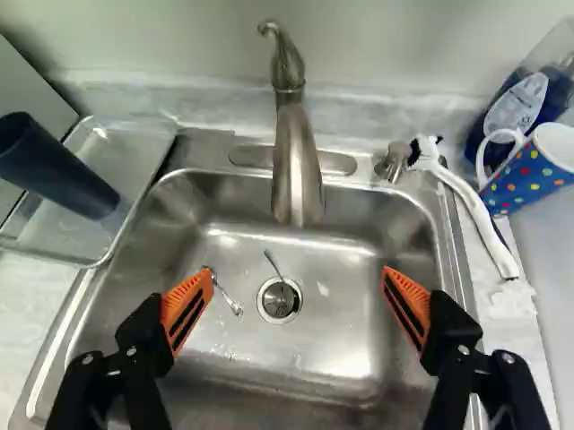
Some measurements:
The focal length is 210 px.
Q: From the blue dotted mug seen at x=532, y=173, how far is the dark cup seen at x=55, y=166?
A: Around 65.7 cm.
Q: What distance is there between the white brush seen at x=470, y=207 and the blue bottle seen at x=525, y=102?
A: Around 16.7 cm.
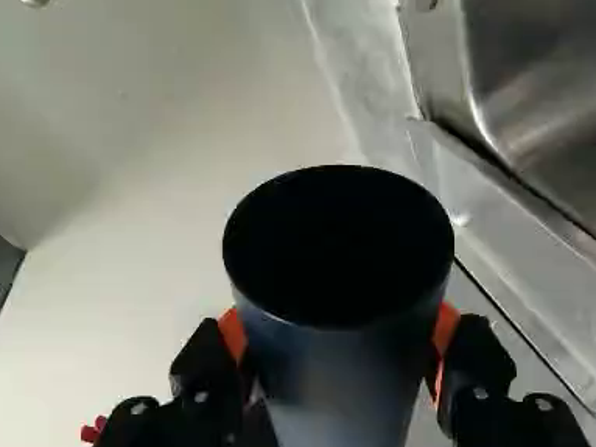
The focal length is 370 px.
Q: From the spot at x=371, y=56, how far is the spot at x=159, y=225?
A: Around 34.5 cm.
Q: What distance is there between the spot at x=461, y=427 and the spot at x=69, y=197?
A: Around 49.3 cm.
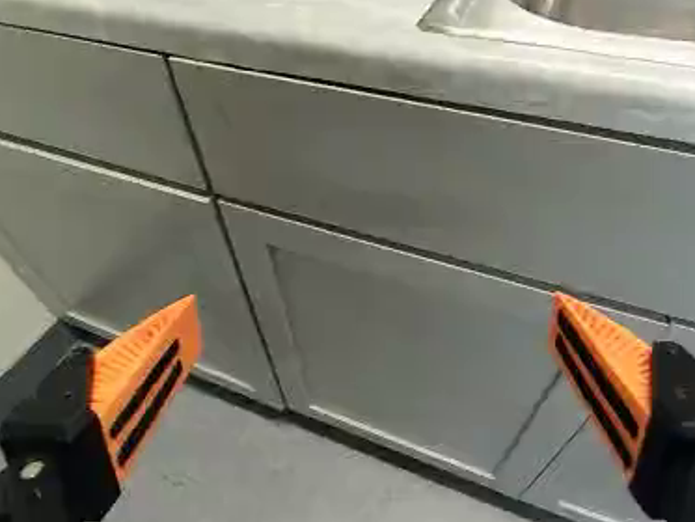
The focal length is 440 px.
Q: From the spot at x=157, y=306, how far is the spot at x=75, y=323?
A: Around 37.5 cm.
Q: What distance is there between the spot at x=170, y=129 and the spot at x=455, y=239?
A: Around 31.2 cm.
